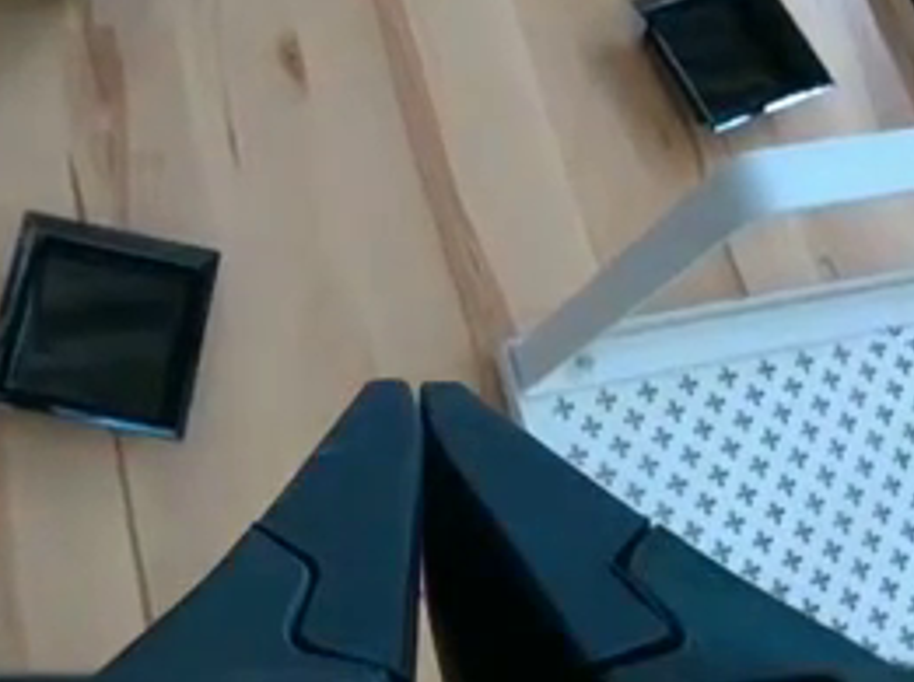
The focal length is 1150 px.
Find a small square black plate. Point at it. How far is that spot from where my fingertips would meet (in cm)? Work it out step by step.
Where the fingertips would meet: pixel (445, 444), depth ≈ 10.9 cm
Small square black plate: pixel (110, 292), depth ≈ 35.6 cm
Ahead = object depth - fingertip depth = 35.6 - 10.9 = 24.7 cm
Right of the fingertips ≈ -8.0 cm
Down from the fingertips ≈ -0.5 cm
Total distance = √(ahead² + right² + down²) = √(24.7² + (-8.0)² + (-0.5)²) = 26.0 cm
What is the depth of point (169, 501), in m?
0.344
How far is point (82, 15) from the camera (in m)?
0.401
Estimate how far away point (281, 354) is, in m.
0.369
